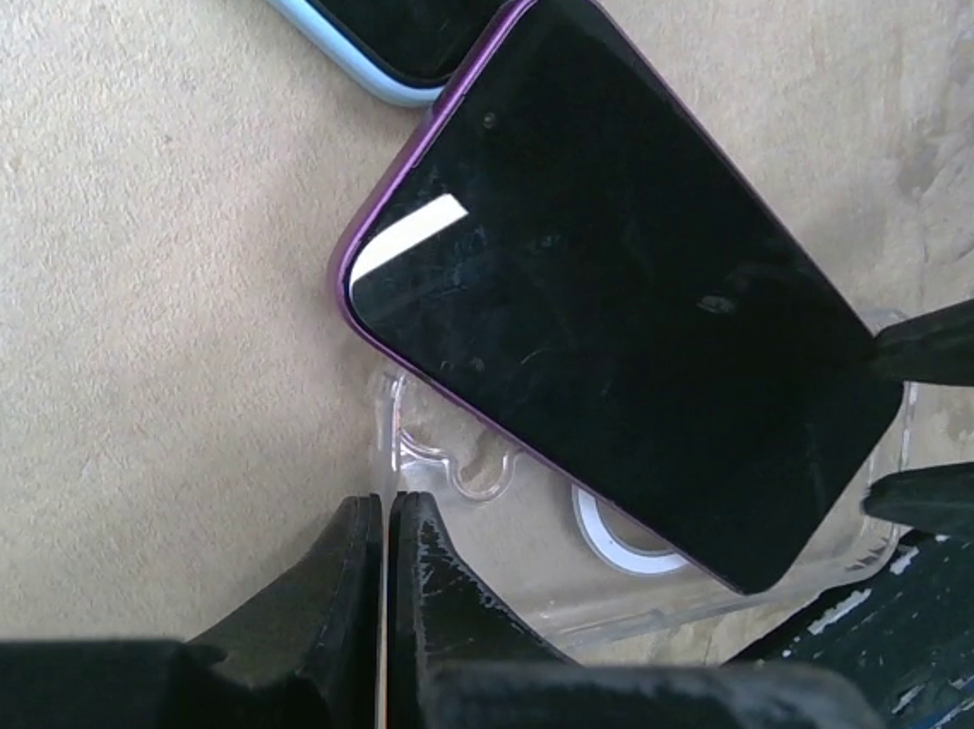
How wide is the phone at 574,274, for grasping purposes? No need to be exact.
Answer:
69 mm.
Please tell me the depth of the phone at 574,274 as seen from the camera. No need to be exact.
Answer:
139 mm.
